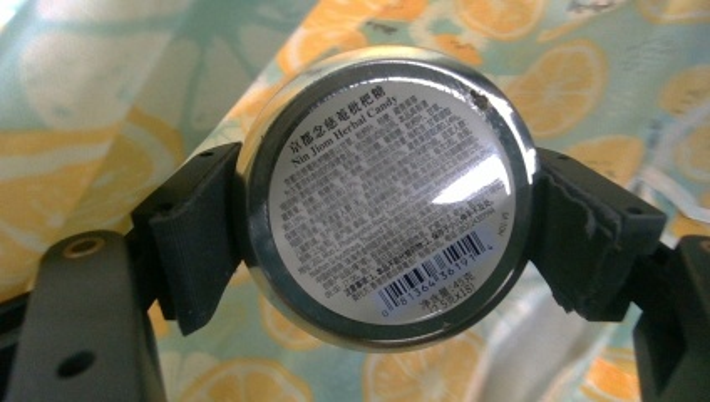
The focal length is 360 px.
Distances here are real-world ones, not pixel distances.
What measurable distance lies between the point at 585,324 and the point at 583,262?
0.110 m

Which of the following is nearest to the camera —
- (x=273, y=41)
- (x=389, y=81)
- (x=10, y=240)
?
(x=389, y=81)

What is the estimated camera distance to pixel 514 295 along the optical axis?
158mm

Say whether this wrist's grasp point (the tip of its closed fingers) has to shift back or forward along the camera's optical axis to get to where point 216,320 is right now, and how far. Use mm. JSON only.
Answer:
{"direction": "forward", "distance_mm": 27}

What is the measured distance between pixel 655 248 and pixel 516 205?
0.025 m

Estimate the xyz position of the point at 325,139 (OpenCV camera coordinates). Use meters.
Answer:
(-0.006, -0.012, 0.073)

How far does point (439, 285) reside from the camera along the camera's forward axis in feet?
0.256

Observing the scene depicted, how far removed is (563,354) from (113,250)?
16.7cm

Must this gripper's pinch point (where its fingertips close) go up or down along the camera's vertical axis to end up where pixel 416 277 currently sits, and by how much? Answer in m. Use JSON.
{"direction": "down", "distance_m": 0.021}

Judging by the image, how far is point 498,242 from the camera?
3.13 inches

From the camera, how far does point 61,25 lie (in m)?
0.169

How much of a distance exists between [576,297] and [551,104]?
0.429ft

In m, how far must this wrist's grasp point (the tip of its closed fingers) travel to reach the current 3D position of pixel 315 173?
0.036

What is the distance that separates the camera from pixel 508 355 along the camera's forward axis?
0.487ft

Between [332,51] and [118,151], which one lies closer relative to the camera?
[118,151]

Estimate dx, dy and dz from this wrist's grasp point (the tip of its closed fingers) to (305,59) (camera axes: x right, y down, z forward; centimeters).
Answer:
(-3.0, -6.8, 7.7)

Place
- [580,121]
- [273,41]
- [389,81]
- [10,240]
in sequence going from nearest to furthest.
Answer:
[389,81]
[10,240]
[580,121]
[273,41]

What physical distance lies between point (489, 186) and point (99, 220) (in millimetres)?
146

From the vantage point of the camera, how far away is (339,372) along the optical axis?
0.136 metres

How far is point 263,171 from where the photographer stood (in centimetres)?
7.3

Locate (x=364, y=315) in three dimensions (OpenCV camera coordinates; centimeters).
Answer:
(0.2, 2.4, 7.7)

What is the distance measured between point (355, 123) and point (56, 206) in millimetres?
137

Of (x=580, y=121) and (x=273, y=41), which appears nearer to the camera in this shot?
(x=580, y=121)

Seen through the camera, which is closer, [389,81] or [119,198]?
[389,81]

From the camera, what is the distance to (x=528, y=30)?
0.210 meters

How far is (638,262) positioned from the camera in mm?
68

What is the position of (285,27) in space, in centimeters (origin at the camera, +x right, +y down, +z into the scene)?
(-3.7, -9.1, 19.0)
